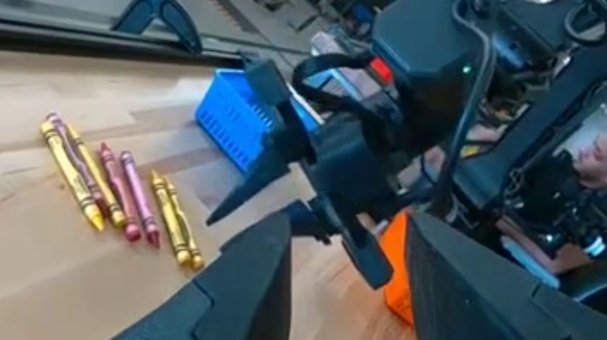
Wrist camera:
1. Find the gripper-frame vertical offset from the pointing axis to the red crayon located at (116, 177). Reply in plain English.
You'd move 101 mm down.
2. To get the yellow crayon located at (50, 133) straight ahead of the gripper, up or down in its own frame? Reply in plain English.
Shift down.
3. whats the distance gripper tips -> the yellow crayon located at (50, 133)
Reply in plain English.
It measures 327 mm.
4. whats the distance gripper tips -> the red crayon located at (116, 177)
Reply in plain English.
It measures 320 mm.
